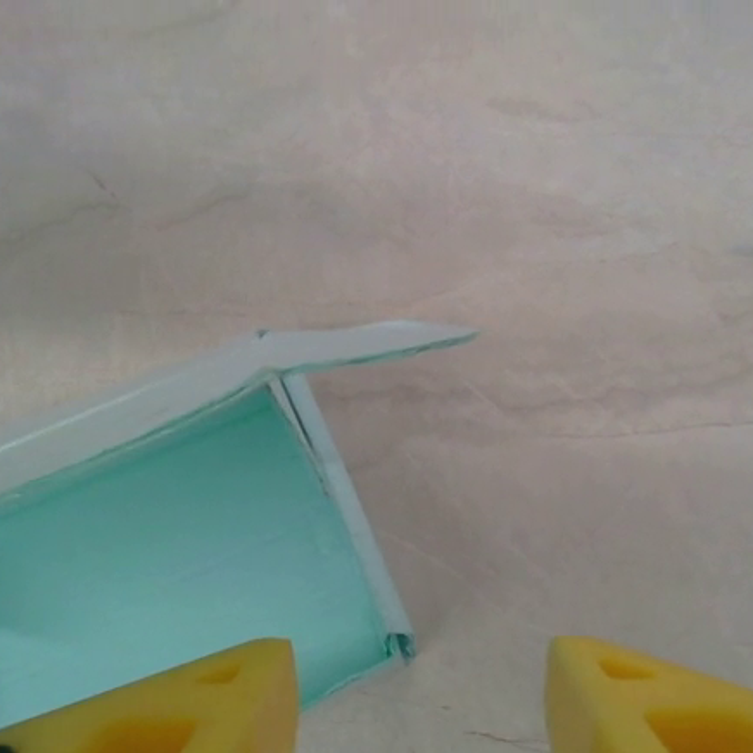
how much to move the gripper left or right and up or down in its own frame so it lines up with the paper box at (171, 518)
It's 8.1 centimetres to the left and 5.8 centimetres down in the gripper's frame.
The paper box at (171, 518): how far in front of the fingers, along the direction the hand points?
Around 12.0 centimetres to go.
